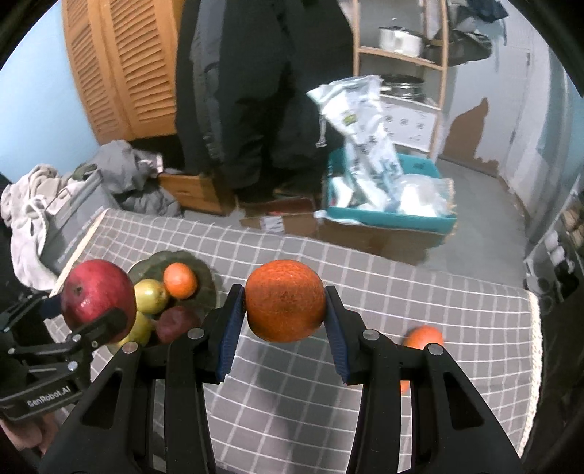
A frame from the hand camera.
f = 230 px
Counting sideways only, which of the brownish-orange fruit at pixel <284, 293> or the red apple at pixel <177, 319> sits farther from the left side of the frame?
Answer:
The brownish-orange fruit
In this photo, which way should my eyes move to go from the orange at pixel <179, 279> to the brownish-orange fruit at pixel <284, 293>, right or left?
Answer:
Right
With pixel columns counted from the left edge, is the centre column minus the teal box at pixel <412, 165>'s column positive or negative?
Answer:
Negative
Which would a lidar pulse from the camera bounce back from later: the orange at pixel <179, 279> or the brownish-orange fruit at pixel <284, 293>?
Answer:
The orange
To focus on the orange at pixel <179, 279> instead of the brownish-orange fruit at pixel <284, 293>, should a photographer set the lens farther or nearer?
Answer:
Farther
